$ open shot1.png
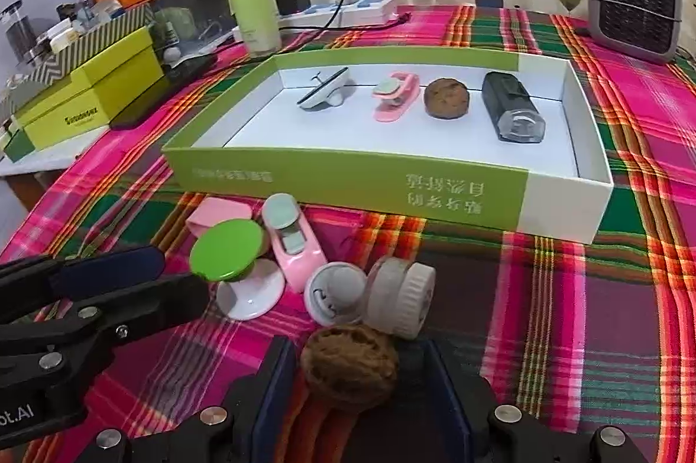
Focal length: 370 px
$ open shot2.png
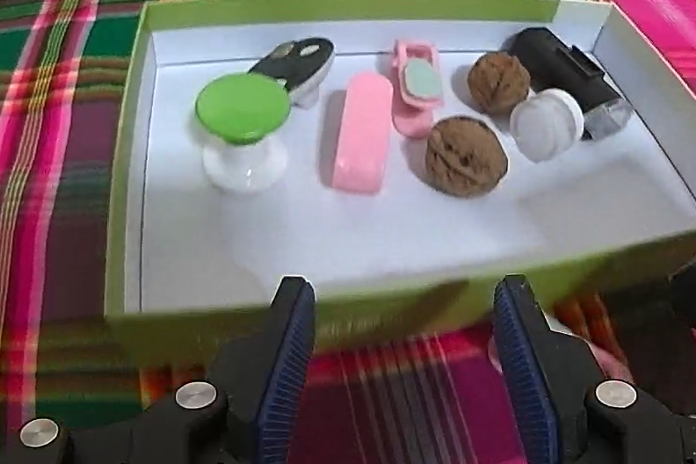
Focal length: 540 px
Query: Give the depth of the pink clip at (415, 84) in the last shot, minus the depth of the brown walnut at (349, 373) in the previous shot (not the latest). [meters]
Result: 0.110 m
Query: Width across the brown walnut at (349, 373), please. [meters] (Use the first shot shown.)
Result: 0.032 m
